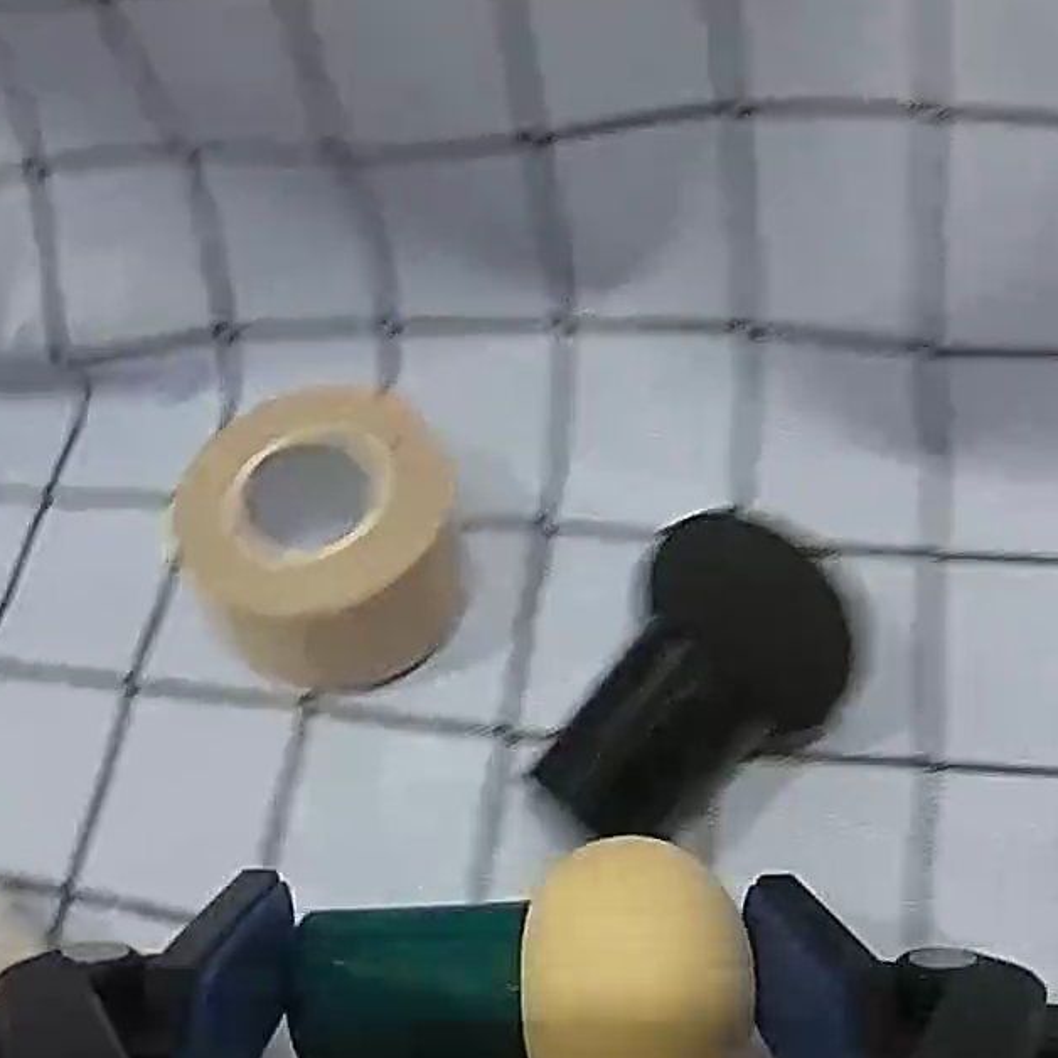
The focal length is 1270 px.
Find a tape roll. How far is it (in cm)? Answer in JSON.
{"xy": [319, 507], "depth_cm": 22.0}
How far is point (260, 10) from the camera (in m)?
0.17
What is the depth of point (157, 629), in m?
0.23
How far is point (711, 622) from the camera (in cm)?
19.0
